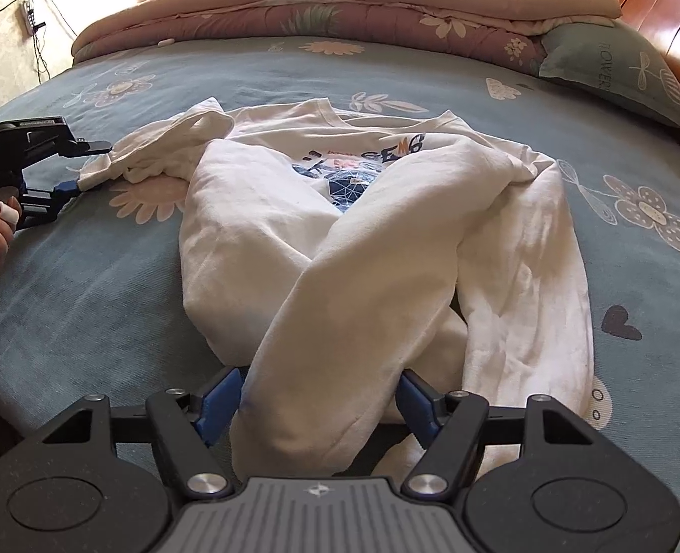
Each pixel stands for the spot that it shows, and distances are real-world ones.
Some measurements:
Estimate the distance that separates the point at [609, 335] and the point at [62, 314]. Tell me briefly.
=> Around 42.2 cm, point to point.
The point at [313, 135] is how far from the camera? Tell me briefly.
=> Around 39.5 cm.
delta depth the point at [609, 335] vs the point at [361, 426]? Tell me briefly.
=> Estimated 8.7 cm.
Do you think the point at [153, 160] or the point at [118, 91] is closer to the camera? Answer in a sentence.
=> The point at [153, 160] is closest.
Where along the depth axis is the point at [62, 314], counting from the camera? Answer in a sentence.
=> The depth is 23.4 cm.
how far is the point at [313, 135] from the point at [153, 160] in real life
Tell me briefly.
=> Approximately 17.7 cm.
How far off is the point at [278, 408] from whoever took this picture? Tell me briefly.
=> Close to 13.9 cm.
